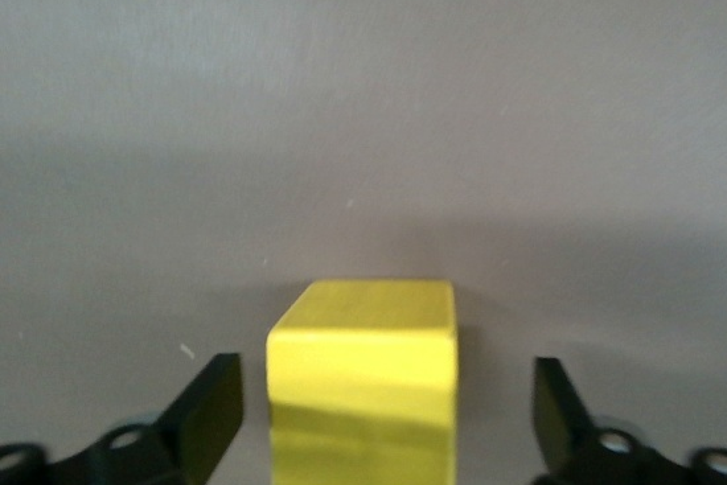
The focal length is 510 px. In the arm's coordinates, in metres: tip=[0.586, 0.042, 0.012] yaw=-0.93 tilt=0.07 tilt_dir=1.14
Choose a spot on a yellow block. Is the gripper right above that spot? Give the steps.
Yellow block: pixel (362, 354)
Going straight down, the gripper lands at: (392, 371)
Error right in the image ≈ -0.004 m
Error up in the image ≈ 0.019 m
Image right, in the arm's axes = (cos(yaw), sin(yaw)) = (cos(-0.93), sin(-0.93)) = (0.598, -0.802)
Image up, in the arm's axes = (-sin(yaw), cos(yaw)) = (0.802, 0.598)
Move = error right × image right + error up × image up = -0.004 × (0.598, -0.802) + 0.019 × (0.802, 0.598) = (0.013, 0.015) m
Goal = tip + move = (0.586, 0.042) + (0.013, 0.015) = (0.599, 0.057) m
Length of the move = √(0.013² + 0.015²) = 0.01985 m
Lined up (within 0.02 m)? 0.01985 < 0.02, so yes
